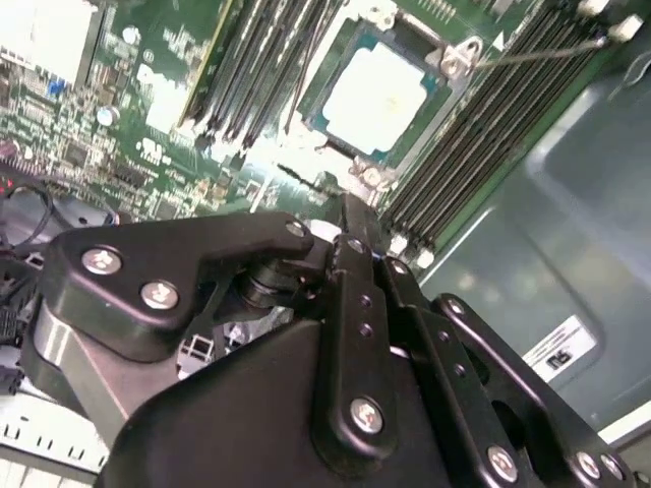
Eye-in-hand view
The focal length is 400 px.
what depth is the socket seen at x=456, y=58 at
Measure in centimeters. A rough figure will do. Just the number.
20
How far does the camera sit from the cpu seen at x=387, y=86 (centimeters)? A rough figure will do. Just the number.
21
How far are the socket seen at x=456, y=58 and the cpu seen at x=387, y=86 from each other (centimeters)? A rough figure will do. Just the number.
4
